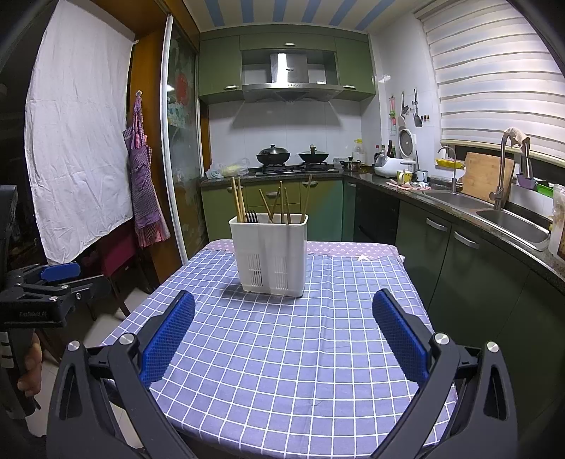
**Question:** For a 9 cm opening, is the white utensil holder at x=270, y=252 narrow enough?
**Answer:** No

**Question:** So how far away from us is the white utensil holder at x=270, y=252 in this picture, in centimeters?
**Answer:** 40.2 cm

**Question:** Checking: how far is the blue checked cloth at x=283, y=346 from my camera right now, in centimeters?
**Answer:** 31.2 cm

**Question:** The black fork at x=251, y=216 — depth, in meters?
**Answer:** 0.448 m

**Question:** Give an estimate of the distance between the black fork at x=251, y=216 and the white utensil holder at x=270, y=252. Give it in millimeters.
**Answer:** 94 mm

